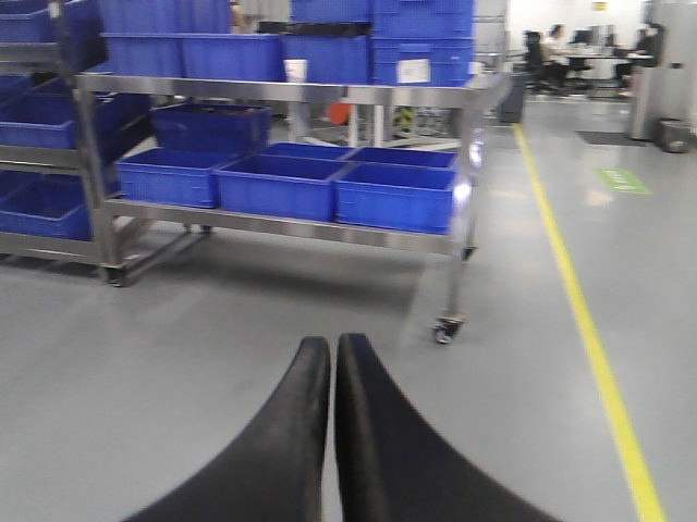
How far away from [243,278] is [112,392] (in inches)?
30.81

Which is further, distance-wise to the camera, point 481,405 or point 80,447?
point 481,405

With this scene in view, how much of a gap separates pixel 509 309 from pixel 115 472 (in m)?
1.389

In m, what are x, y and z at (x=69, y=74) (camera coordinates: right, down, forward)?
(-0.872, -0.534, 1.776)

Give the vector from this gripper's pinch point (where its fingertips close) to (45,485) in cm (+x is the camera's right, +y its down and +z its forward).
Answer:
(-65.8, 53.2, 110.7)

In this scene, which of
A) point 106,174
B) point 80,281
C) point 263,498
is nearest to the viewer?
point 263,498

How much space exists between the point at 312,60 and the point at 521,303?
117.7 centimetres

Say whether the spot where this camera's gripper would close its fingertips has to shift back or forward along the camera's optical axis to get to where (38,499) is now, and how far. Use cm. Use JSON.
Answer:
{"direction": "forward", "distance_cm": 106.9}

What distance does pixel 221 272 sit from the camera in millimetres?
2301

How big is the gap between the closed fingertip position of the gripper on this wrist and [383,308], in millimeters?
1909

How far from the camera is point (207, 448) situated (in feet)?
4.412

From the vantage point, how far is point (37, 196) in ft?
7.614

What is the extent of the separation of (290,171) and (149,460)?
44.32 inches

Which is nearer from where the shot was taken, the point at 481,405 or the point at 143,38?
the point at 481,405

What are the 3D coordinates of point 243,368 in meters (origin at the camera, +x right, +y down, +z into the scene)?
(-0.285, 0.402, 1.657)

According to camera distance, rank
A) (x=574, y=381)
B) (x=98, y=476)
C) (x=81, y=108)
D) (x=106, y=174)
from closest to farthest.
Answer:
(x=98, y=476) → (x=574, y=381) → (x=81, y=108) → (x=106, y=174)

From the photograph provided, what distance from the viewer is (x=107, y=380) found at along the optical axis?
1.605 m

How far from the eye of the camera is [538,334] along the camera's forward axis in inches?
72.28

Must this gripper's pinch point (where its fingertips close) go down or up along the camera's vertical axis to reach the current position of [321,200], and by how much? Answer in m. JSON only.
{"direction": "up", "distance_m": 0.147}

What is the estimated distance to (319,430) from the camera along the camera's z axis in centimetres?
9.6

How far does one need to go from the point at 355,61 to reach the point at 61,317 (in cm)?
134.7

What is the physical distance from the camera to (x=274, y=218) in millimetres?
1784

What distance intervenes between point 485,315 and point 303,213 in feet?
2.513

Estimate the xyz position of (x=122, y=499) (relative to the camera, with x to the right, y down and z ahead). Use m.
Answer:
(-0.470, 0.578, 1.197)

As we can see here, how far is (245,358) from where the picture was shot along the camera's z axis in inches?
66.94

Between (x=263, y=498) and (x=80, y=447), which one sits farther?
(x=80, y=447)

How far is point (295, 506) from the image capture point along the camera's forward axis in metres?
0.063
